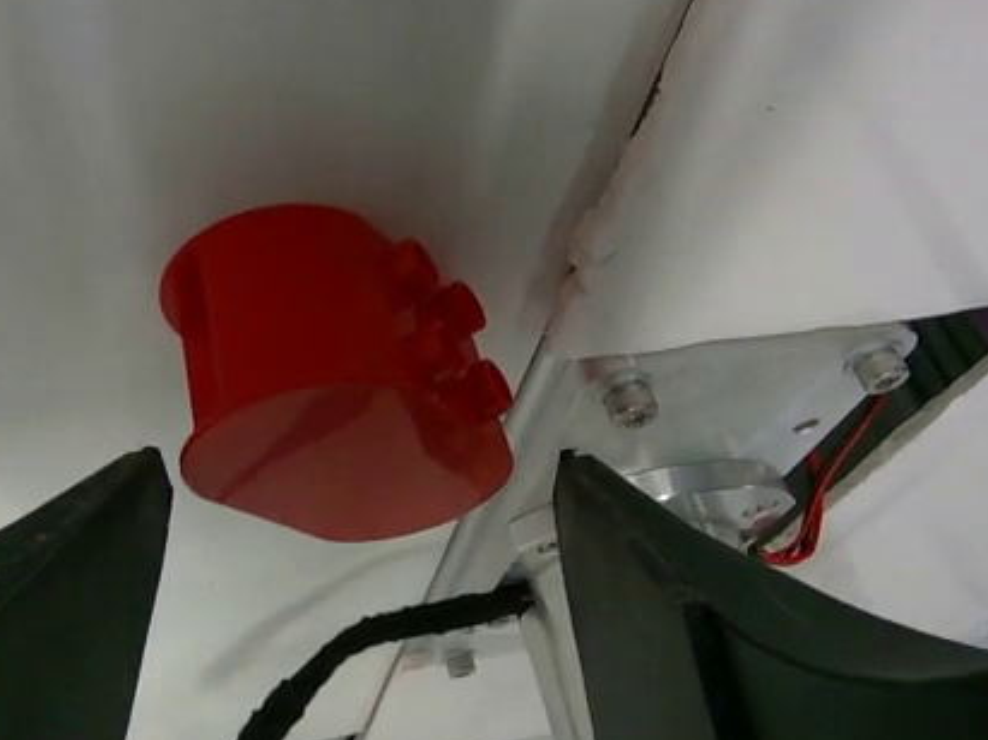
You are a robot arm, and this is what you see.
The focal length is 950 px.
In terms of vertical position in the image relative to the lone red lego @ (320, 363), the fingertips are further down.
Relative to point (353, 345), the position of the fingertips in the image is lower.
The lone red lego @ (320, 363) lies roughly 3cm from the fingertips.
